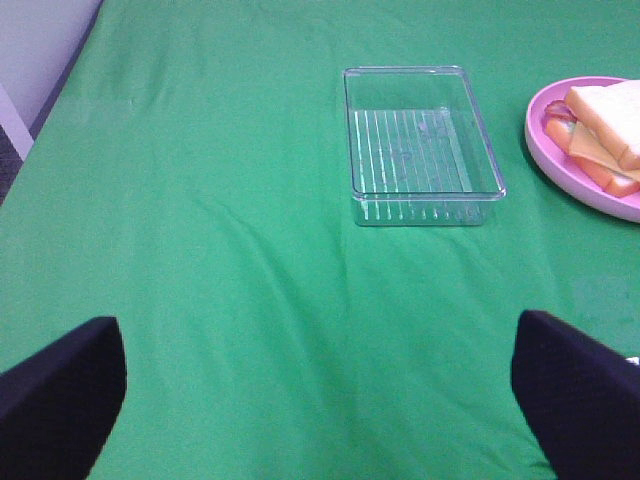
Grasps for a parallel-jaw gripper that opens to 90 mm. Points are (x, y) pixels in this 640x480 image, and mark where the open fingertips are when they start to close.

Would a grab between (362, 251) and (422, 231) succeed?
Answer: No

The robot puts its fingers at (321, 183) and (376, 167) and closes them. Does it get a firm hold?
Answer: Yes

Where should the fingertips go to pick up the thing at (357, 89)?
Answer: [[450, 153], [503, 152]]

